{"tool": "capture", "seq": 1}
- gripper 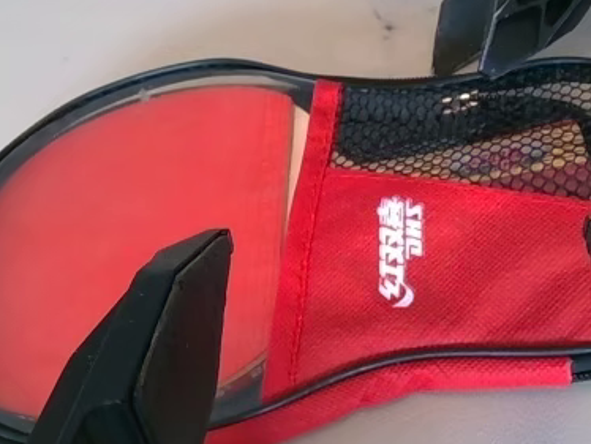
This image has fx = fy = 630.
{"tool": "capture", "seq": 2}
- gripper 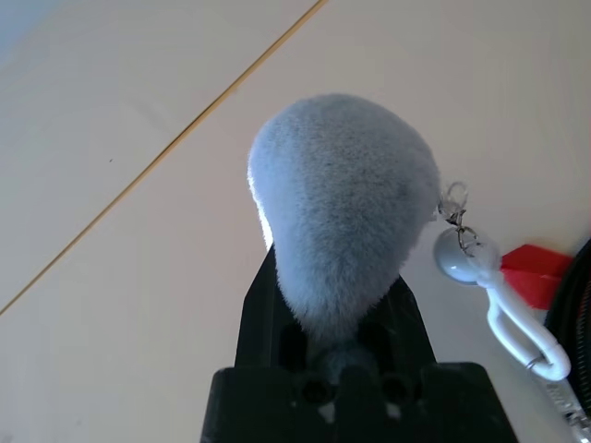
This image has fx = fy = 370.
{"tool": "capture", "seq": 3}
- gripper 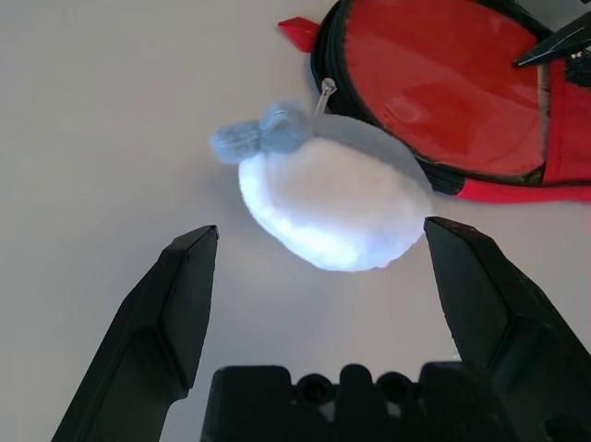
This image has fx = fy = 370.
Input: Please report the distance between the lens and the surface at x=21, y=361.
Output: 16.1 cm
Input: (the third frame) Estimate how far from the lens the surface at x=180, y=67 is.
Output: 23.2 cm
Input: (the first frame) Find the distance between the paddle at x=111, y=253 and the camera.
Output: 24.8 cm
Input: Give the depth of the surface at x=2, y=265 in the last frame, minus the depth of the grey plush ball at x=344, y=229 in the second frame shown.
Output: 8.7 cm
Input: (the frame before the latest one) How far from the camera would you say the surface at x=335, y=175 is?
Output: 9.0 cm
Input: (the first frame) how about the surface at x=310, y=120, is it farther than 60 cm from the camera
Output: no
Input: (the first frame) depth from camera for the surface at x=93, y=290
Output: 24.0 cm
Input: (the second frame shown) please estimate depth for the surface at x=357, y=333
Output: 8.6 cm
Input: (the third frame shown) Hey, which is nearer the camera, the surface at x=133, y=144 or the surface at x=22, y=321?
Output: the surface at x=22, y=321
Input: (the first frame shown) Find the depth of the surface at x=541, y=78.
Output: 23.3 cm
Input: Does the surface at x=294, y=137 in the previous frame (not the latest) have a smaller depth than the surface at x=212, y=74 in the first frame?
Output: yes
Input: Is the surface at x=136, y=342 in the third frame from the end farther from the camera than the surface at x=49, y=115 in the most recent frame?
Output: no
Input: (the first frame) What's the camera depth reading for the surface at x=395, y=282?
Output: 20.3 cm
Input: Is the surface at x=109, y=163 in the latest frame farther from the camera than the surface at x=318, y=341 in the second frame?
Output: yes
